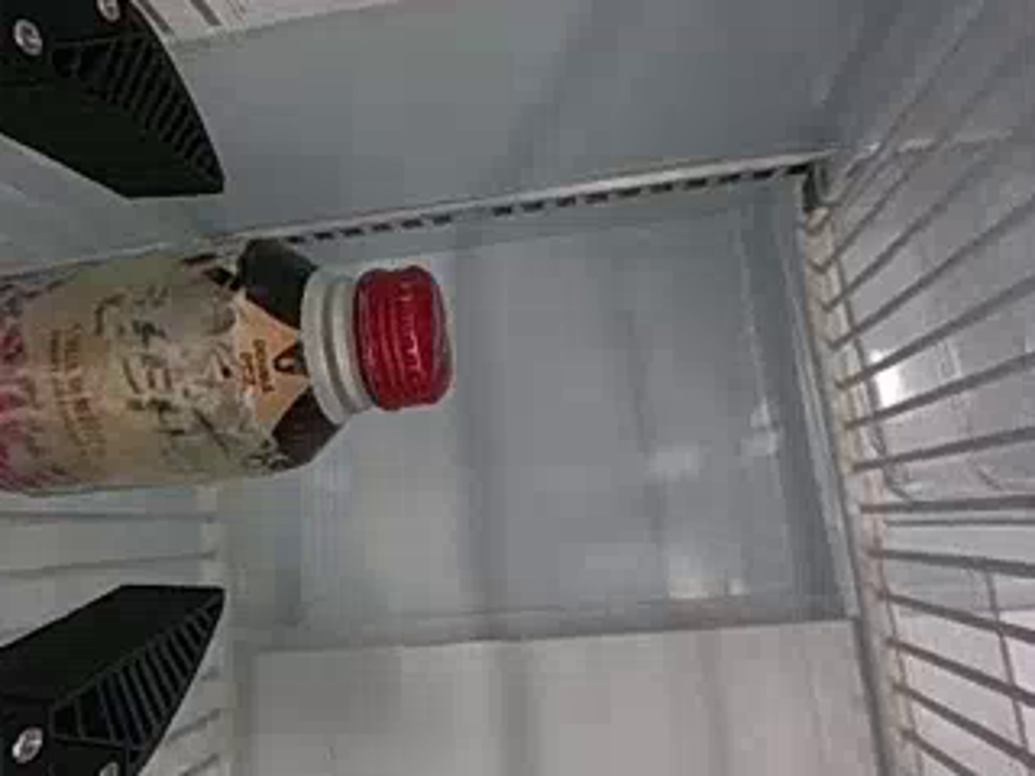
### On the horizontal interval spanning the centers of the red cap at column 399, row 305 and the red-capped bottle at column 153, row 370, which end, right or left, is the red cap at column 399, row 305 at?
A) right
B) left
A

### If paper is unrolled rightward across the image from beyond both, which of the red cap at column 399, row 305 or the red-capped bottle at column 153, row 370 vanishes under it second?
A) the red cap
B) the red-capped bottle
A

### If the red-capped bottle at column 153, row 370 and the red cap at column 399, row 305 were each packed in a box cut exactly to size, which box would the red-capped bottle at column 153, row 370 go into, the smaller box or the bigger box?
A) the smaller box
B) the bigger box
B

